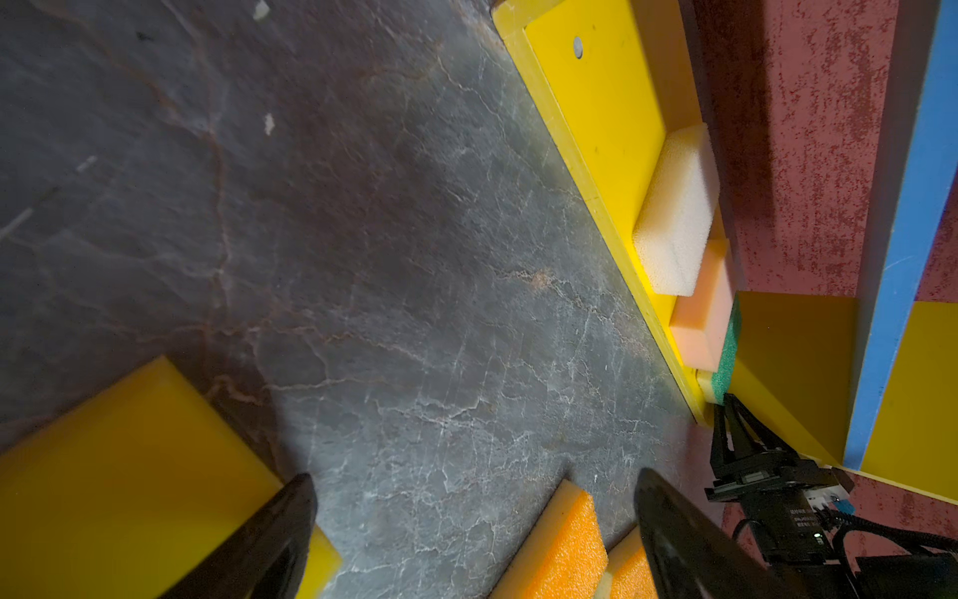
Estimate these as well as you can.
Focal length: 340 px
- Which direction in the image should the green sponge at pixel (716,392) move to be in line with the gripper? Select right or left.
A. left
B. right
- A.
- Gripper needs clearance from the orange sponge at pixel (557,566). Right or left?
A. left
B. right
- A.
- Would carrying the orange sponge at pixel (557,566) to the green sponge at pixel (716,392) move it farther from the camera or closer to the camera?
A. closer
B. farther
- B.
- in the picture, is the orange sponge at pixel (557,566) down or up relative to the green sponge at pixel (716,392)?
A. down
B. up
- A.
